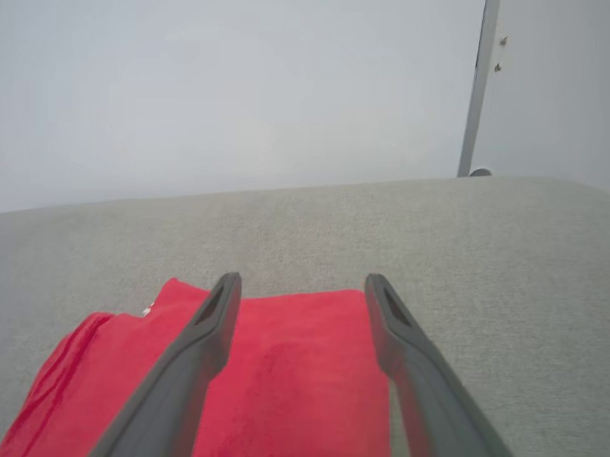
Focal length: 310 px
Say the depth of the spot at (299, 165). 23.8 inches.
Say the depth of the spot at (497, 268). 10.4 inches.
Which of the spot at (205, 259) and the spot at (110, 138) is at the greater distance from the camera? The spot at (110, 138).
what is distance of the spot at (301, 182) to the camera 24.6 inches.
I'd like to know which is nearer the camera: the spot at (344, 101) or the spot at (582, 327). The spot at (582, 327).
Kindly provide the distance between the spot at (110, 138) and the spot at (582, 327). 29.4 inches.
